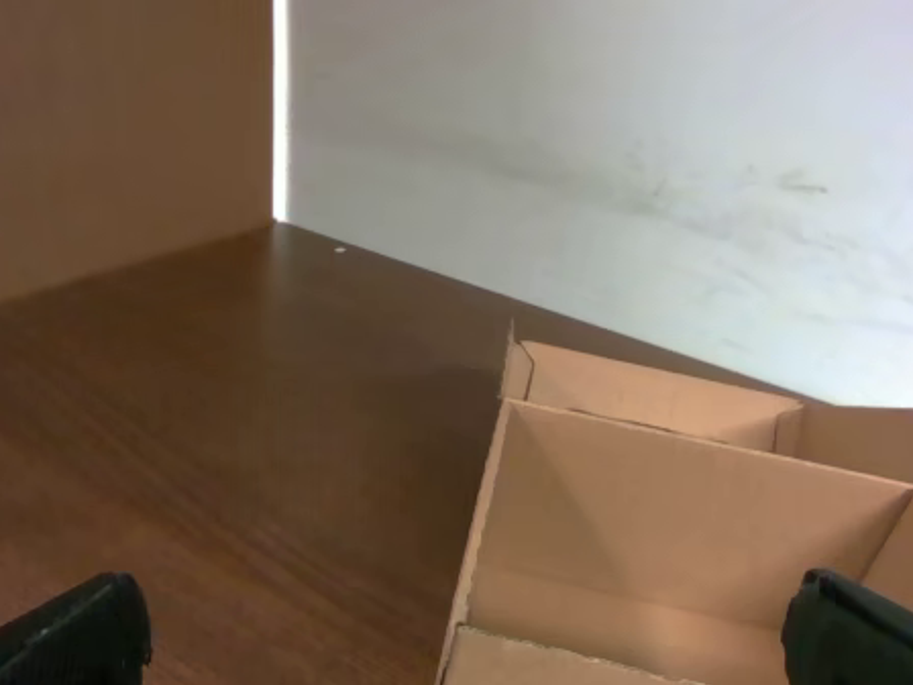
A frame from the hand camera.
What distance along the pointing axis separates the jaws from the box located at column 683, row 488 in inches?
7.0in
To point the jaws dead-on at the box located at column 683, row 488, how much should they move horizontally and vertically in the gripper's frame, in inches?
right by 3.7in and down by 4.3in
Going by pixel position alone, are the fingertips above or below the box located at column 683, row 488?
below
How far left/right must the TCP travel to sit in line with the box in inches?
right by 3.7in
